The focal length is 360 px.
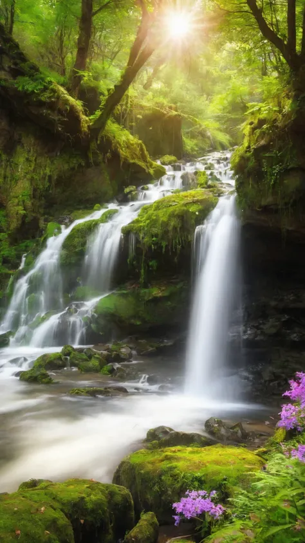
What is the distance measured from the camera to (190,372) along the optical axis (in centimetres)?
995

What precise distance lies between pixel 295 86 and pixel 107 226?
8.78 meters

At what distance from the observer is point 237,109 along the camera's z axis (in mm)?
30734

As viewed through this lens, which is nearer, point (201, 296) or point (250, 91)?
point (201, 296)

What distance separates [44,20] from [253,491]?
66.6 ft

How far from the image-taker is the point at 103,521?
10.1 ft

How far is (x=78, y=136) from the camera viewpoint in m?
16.9

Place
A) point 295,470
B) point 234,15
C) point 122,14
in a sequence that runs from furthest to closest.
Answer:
point 122,14 → point 234,15 → point 295,470

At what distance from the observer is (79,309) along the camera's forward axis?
1294 cm

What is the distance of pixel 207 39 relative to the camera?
12.3 metres

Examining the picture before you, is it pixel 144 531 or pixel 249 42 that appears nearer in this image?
pixel 144 531

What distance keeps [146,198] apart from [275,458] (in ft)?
51.2

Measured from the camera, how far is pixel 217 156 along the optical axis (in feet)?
77.9

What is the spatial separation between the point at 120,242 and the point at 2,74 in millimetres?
9276

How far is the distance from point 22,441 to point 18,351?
7.12m

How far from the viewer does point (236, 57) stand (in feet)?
29.2

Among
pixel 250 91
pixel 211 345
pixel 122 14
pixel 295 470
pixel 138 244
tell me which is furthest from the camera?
pixel 250 91

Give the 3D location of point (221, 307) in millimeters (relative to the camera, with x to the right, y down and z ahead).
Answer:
(2049, 1077, 10633)

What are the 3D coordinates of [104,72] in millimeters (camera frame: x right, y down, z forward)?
(-2545, -10575, 19062)

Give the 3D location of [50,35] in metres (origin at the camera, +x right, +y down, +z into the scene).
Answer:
(-4.98, -11.53, 17.55)

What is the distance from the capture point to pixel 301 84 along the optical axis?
23.0 ft

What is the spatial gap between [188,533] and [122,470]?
1.17 metres
